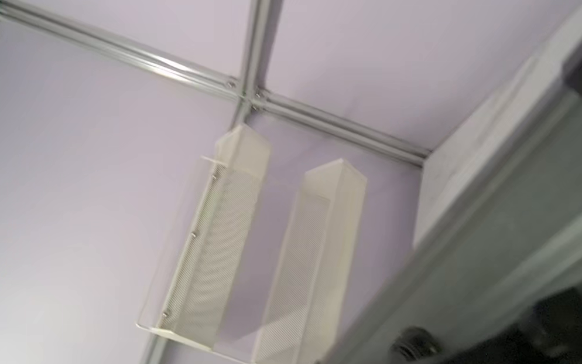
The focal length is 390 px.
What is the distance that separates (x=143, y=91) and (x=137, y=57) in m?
0.069

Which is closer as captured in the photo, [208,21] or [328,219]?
[328,219]

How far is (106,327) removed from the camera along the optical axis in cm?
62.1

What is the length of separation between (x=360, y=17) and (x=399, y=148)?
0.287 meters

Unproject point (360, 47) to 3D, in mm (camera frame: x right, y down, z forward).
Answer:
(111, -204, 708)

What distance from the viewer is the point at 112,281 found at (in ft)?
2.146

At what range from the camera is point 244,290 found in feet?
2.306

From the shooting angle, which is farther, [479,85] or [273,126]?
[273,126]

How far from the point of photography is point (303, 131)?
860 millimetres

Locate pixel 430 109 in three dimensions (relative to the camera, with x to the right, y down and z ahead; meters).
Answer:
(0.246, -0.116, 0.768)

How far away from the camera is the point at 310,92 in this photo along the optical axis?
0.828 m

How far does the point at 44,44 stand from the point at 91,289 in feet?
1.646

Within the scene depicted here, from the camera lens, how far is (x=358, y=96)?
79.8 cm

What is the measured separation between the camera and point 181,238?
68.7cm

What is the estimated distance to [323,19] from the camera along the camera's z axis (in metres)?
0.683

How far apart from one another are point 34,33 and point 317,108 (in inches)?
24.18

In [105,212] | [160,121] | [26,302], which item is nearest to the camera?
[26,302]

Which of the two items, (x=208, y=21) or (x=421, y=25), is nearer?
(x=421, y=25)

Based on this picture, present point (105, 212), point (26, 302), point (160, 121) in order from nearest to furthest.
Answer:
point (26, 302) → point (105, 212) → point (160, 121)

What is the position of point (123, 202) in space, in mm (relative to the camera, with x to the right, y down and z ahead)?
(-319, 36, 715)

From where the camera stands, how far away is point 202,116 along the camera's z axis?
2.695ft

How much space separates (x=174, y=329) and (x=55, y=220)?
1.033ft

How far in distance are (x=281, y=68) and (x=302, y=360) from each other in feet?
1.663
